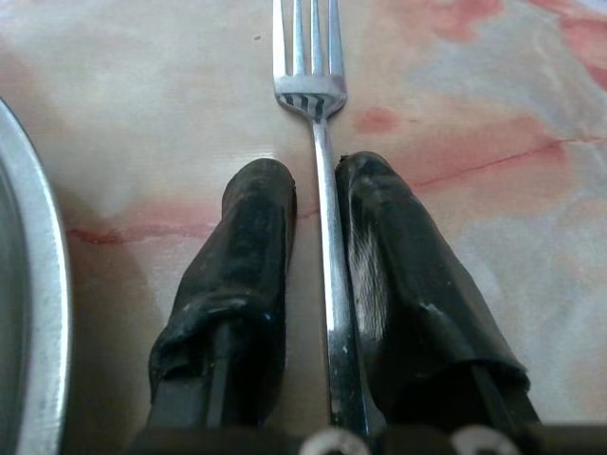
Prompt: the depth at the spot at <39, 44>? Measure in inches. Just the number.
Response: 4.8

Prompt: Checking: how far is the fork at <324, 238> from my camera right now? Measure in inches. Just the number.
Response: 3.8

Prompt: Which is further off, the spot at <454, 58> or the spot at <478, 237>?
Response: spot at <454, 58>

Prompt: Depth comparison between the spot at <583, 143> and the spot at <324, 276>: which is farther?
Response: spot at <583, 143>

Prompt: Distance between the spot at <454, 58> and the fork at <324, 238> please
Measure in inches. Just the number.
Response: 3.7

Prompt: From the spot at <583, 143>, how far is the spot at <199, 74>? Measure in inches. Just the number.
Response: 5.0

